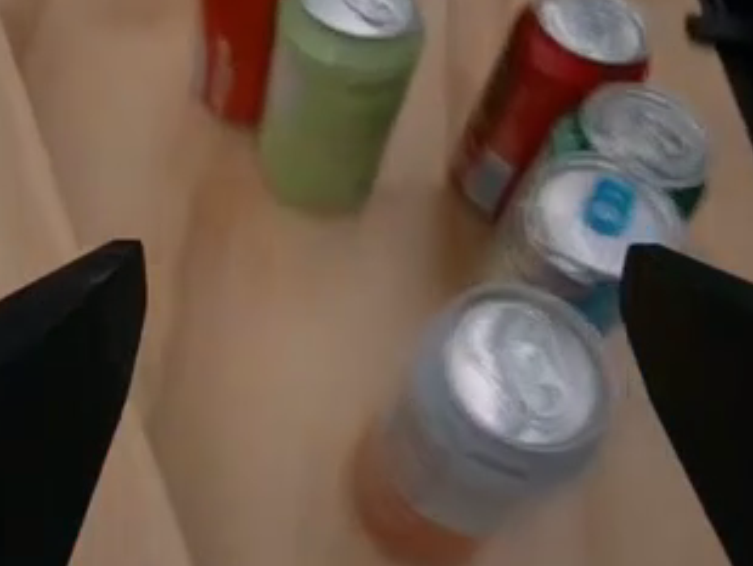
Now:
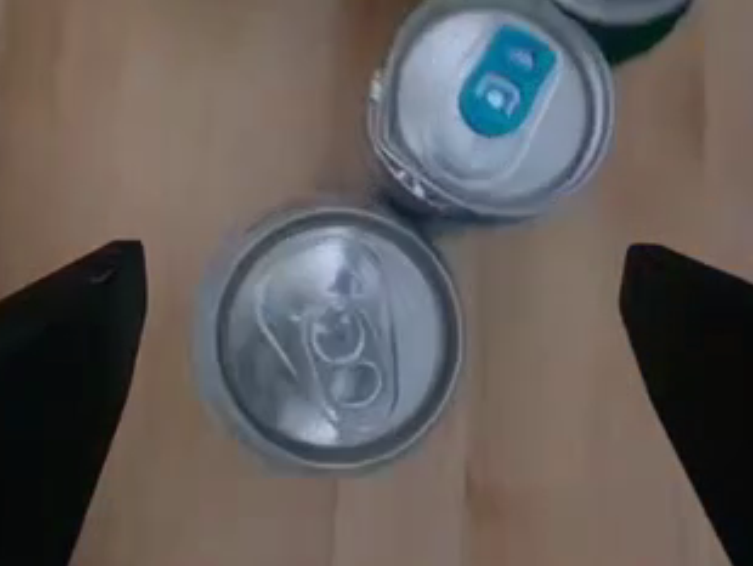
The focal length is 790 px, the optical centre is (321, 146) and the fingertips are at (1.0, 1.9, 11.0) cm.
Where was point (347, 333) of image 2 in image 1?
[532, 366]
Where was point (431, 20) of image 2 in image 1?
[549, 176]
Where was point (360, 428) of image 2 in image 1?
[553, 435]
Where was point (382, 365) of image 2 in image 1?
[560, 390]
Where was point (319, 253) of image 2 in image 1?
[501, 317]
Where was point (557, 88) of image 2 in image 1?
[641, 212]
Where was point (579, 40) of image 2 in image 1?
[648, 187]
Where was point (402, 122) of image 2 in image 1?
[549, 229]
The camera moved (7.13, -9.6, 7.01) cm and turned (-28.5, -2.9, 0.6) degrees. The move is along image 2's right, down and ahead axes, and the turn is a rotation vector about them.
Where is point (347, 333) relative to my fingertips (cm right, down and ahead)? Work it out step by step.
Match in image 1: (532, 366)
Lens distortion: small
Without the rotation = (532, 366) rotated by (28.5, 2.9, -0.6) degrees = (574, -38)
Shift in y = -38 - 333 = -371 px
Pixels from centre = -38 - 146 = -184 px
Depth = (focal length * move down - pixels from centre * move ahead) / shift = (790 * (-9.6) - (-184) * 7.01) / (-371) = (-7584 - (-1289.84)) / (-371) = -6294.16 / (-371) = 17.0 cm
Right of the camera = (x - centre x) * depth / focal length = (347 - 321) * 17.0 / 790 = 0.6 cm
Down from the camera = (y - centre y) * depth / focal length = (333 - 146) * 17.0 / 790 = 4.0 cm
From the fingertips = (right, down, depth) - fingertips = (0.6, 4.0, 17.0) - (1.0, 1.9, 11.0) = (-0.4, 2.1, 6.0) cm
Is that point where the fingertips would close? no
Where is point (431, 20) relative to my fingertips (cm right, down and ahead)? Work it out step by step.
Match in image 1: (549, 176)
Lens distortion: small
Without the rotation = (549, 176) rotated by (28.5, 2.9, -0.6) degrees = (621, -251)
Shift in y = -251 - 20 = -271 px
Pixels from centre = -251 - 146 = -397 px
Depth = (focal length * move down - pixels from centre * move ahead) / shift = (790 * (-9.6) - (-397) * 7.01) / (-271) = (-7584 - (-2782.97)) / (-271) = -4801.03 / (-271) = 17.7 cm
Right of the camera = (x - centre x) * depth / focal length = (431 - 321) * 17.7 / 790 = 2.5 cm
Down from the camera = (y - centre y) * depth / focal length = (20 - 146) * 17.7 / 790 = -2.8 cm
From the fingertips = (right, down, depth) - fingertips = (2.5, -2.8, 17.7) - (1.0, 1.9, 11.0) = (1.5, -4.7, 6.7) cm
Is that point where the fingertips would close? no
